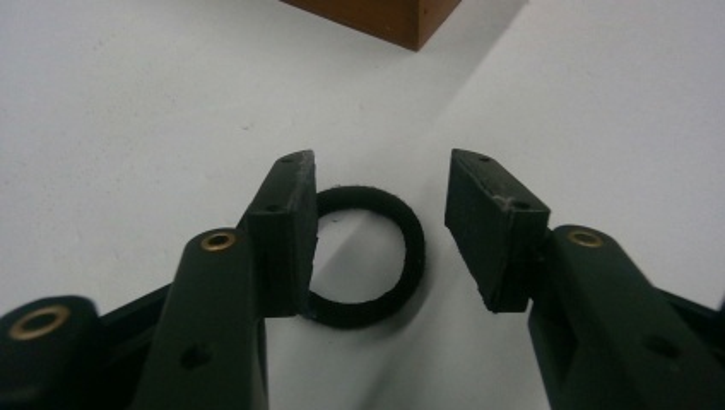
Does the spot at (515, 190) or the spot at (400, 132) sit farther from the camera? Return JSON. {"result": "spot at (400, 132)"}
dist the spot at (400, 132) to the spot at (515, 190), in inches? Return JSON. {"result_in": 2.5}
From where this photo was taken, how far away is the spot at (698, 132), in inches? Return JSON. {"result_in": 4.9}
